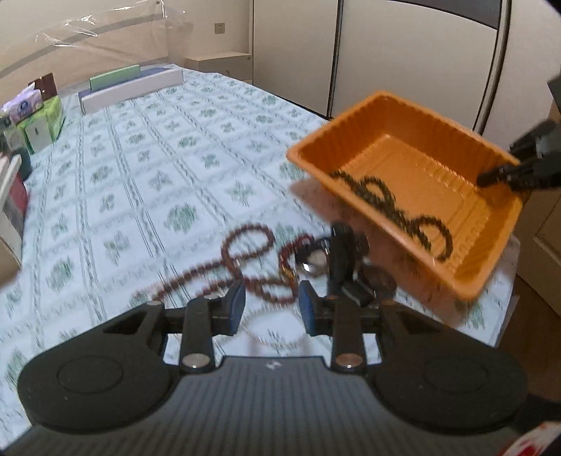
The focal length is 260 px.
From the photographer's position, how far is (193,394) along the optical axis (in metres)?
0.047

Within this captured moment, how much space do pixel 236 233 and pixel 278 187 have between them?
100 mm

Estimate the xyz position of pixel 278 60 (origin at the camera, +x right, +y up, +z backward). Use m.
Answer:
(0.038, 1.170, -1.642)

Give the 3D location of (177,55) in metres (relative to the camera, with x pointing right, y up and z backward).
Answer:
(-0.697, 1.211, -1.524)

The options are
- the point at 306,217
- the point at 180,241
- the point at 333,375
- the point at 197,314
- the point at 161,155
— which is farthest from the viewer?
the point at 161,155

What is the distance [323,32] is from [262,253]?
1.544m

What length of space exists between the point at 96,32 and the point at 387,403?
1965mm

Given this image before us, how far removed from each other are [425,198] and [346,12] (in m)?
1.362

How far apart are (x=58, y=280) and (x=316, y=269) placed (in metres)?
0.297

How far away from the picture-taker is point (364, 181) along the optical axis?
1.115 ft

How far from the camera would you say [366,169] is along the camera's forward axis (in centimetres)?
35.6

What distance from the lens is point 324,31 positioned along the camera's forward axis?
122.8 cm

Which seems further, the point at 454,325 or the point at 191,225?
the point at 191,225

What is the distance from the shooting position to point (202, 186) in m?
0.354

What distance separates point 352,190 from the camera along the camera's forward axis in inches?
13.15

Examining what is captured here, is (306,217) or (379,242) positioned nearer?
(379,242)

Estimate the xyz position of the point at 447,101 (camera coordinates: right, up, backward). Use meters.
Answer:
(0.784, 0.544, -0.890)

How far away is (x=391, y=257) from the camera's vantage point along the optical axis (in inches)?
10.57

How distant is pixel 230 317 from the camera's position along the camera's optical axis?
8.9 cm

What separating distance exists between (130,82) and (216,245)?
728 millimetres

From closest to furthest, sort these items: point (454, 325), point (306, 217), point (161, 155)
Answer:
1. point (454, 325)
2. point (306, 217)
3. point (161, 155)

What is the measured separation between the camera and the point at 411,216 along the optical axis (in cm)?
29.2

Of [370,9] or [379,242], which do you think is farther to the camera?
[370,9]
